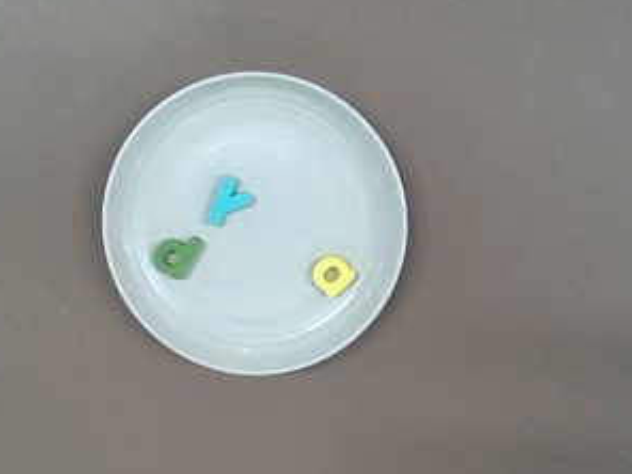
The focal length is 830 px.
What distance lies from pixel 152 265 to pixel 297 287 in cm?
10.0

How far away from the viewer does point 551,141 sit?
1.830 feet

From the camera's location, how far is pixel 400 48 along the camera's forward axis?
21.63 inches

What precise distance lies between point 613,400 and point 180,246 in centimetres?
32.2

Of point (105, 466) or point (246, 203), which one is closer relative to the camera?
point (246, 203)

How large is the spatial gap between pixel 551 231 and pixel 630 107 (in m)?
0.093

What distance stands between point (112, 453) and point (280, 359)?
5.84 inches

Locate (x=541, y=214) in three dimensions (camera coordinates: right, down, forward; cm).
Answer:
(15.1, -1.4, 56.4)

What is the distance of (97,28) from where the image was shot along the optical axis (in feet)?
1.792

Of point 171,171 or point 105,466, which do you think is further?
point 105,466

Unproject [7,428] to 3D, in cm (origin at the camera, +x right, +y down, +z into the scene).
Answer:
(-22.6, 14.0, 58.6)

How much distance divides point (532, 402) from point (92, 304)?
31.8 centimetres

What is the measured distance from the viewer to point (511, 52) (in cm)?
55.0

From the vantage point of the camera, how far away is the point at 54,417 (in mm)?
585

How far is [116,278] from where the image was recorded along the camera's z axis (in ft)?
1.778

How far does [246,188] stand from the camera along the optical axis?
1.825 ft

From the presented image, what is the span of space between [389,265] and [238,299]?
106mm

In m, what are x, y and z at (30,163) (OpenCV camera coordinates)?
(-0.193, -0.049, 0.558)

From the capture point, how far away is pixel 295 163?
554mm

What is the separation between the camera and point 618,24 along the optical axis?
547mm

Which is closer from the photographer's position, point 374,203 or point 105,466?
point 374,203
